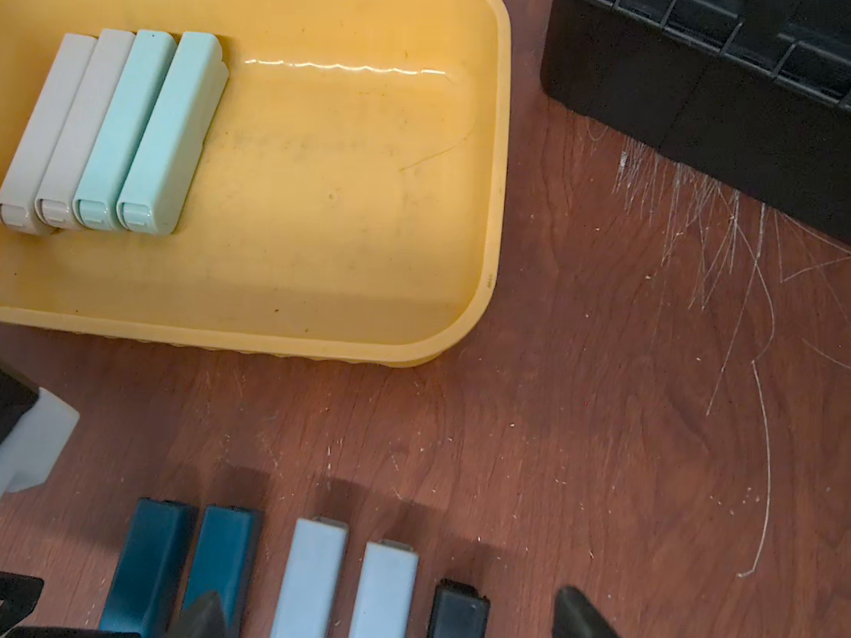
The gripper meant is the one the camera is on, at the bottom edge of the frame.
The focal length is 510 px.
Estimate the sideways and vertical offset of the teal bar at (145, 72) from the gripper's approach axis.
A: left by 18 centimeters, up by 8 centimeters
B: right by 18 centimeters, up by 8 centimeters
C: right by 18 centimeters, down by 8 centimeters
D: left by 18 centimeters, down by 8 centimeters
A

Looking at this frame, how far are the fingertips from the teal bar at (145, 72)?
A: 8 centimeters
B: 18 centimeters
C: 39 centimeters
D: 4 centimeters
C

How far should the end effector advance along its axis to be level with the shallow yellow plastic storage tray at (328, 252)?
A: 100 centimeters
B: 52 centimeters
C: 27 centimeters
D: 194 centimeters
C

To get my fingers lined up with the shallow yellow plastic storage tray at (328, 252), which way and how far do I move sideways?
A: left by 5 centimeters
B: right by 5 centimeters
A

